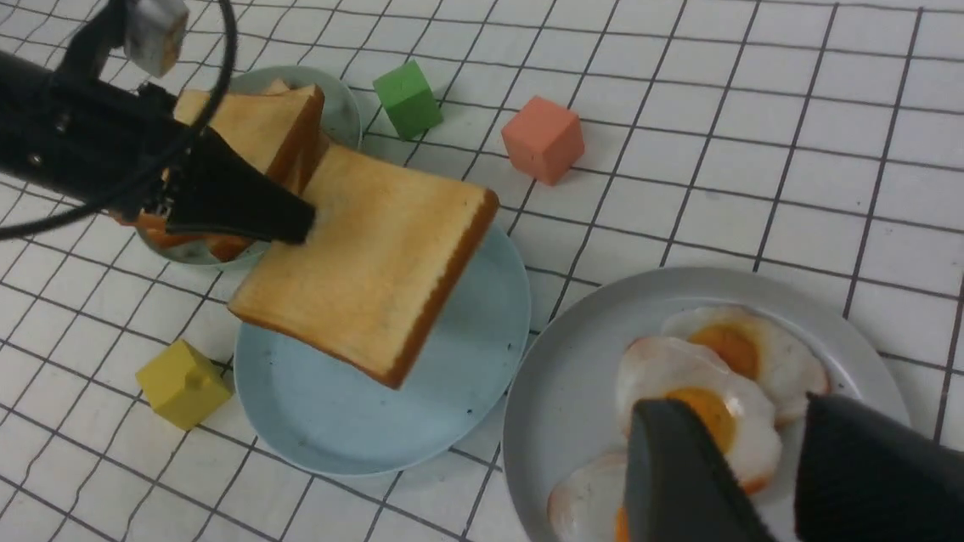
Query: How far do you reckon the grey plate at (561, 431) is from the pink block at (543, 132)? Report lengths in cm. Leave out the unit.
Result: 18.4
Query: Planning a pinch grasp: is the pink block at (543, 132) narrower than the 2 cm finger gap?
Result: no
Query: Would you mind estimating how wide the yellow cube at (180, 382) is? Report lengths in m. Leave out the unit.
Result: 0.043
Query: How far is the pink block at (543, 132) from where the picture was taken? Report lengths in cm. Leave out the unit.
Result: 47.5
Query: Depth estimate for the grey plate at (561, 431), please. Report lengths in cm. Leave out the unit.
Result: 40.5
